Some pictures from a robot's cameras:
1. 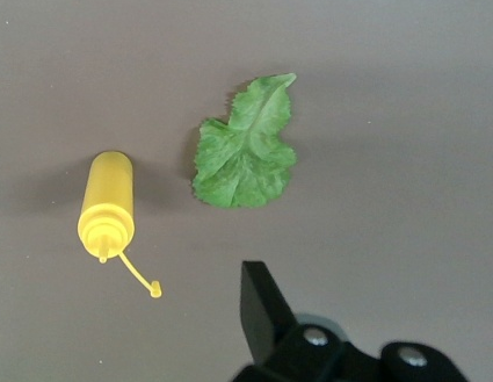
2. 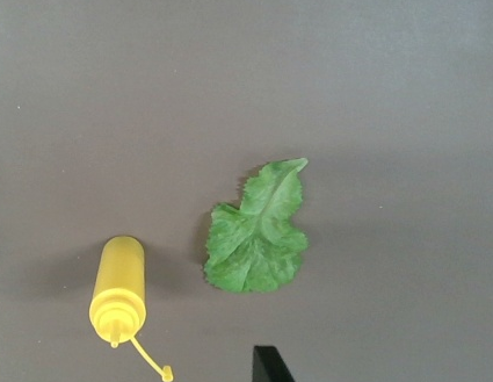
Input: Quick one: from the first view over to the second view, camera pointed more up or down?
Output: up
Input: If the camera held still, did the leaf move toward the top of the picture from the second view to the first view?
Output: yes
